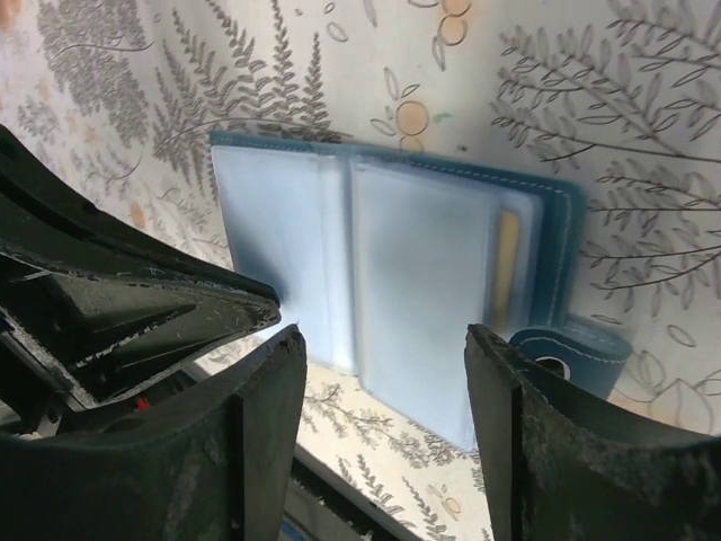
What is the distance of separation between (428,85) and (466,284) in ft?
0.20

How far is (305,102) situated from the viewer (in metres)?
0.19

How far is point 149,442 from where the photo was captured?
63 millimetres

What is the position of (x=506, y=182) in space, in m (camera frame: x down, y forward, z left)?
(-0.025, 0.136, -0.041)

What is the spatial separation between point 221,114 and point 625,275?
0.608 ft

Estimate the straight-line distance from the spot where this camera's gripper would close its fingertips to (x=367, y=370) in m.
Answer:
0.05

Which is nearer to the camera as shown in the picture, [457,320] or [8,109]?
[457,320]

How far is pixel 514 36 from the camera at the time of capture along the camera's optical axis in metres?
0.12

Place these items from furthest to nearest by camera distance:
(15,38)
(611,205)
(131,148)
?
(15,38), (131,148), (611,205)

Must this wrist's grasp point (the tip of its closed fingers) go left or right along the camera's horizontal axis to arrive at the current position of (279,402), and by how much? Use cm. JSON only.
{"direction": "left", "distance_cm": 2.6}

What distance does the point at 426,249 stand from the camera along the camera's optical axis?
0.15 metres

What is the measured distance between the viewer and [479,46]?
133 millimetres

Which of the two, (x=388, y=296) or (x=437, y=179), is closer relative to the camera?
(x=437, y=179)

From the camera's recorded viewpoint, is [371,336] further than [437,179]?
Yes

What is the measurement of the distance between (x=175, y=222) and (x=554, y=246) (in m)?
0.24

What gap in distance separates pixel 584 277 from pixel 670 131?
0.04 metres

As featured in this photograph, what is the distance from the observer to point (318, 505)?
29.9 centimetres

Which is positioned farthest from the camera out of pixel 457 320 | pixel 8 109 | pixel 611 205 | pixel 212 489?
pixel 8 109

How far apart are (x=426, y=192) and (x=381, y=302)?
5.0cm

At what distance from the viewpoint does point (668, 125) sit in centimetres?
10.8

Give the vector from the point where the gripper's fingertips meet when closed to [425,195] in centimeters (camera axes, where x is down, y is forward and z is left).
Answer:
(-4.2, -0.5, -1.2)

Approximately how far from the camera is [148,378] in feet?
0.66

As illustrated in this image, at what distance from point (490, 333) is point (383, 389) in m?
0.07

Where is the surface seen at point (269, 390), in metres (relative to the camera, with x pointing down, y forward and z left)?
(0.026, 0.106, 0.019)

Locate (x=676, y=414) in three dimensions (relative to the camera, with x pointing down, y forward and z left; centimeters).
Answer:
(4.0, 12.8, -8.7)

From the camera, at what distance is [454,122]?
0.480 ft

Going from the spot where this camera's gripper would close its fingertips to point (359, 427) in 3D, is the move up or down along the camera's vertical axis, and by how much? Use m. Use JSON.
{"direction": "down", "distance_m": 0.057}
